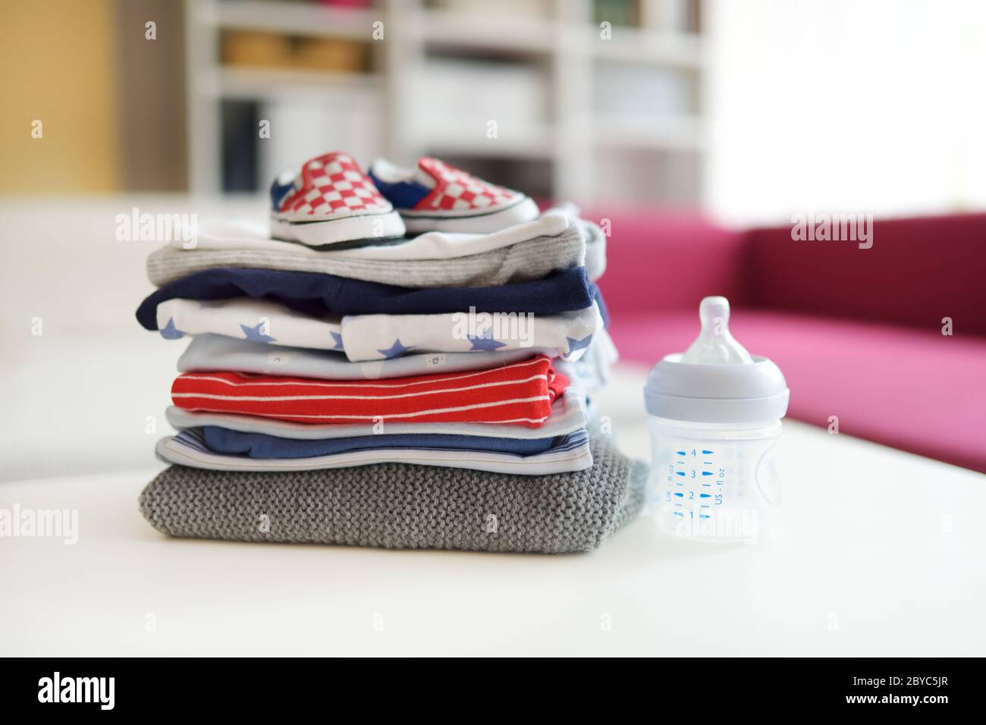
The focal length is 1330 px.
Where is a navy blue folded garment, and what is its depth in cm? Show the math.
Location: (374, 295)
Opposite edges: (145, 299), (595, 295)
Size in pixels = sqrt((595 - 145)**2 + (299 - 295)**2) = 450 px
Physical size ~ 23.2 cm
Distance from the camera = focal length * physical size / size in pixels = 1330 * 23.2 / 450 = 68.6 cm
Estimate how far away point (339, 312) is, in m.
0.692
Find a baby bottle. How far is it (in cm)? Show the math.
Location: (715, 435)
Opposite edges: (715, 297), (715, 541)
Size in pixels = 541 - 297 = 244 px
Physical size ~ 12.6 cm
Distance from the camera = focal length * physical size / size in pixels = 1330 * 12.6 / 244 = 68.7 cm
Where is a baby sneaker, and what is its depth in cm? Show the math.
Location: (449, 199)
Opposite edges: (370, 177), (535, 218)
Size in pixels = sqrt((535 - 370)**2 + (218 - 177)**2) = 170 px
Physical size ~ 9.6 cm
Distance from the camera = focal length * physical size / size in pixels = 1330 * 9.6 / 170 = 75.1 cm
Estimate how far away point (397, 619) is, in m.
0.595
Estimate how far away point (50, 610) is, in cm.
60.5
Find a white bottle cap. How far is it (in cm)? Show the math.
Location: (716, 378)
Opposite edges: (651, 371), (787, 386)
Size in pixels = sqrt((787 - 651)**2 + (386 - 371)**2) = 137 px
Physical size ~ 6.9 cm
Distance from the camera = focal length * physical size / size in pixels = 1330 * 6.9 / 137 = 67.0 cm
